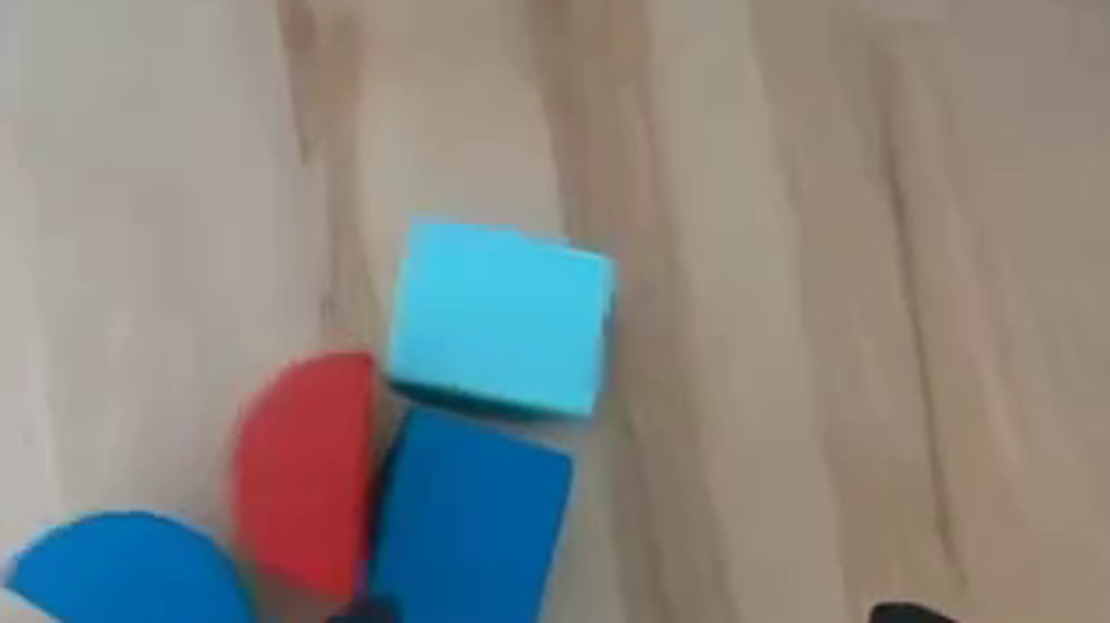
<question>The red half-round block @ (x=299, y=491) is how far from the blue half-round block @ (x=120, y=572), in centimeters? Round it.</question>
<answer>3cm</answer>
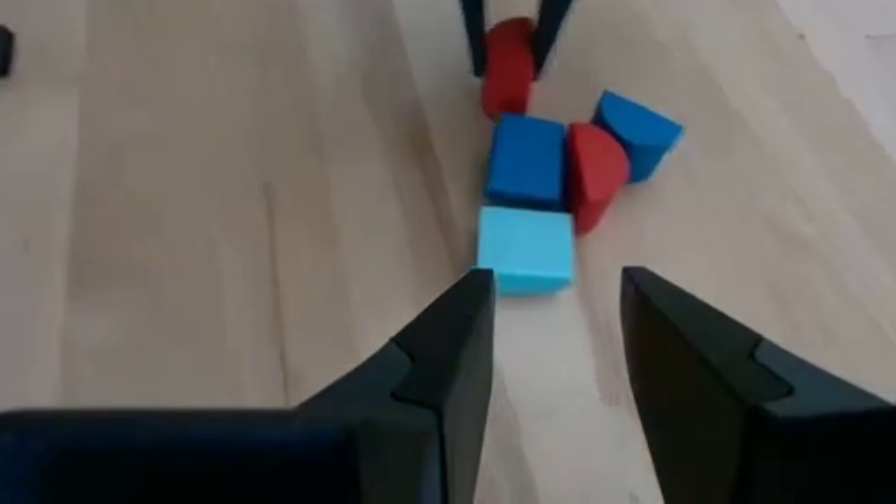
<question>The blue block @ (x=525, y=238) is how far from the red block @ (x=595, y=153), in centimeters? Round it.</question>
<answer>5cm</answer>
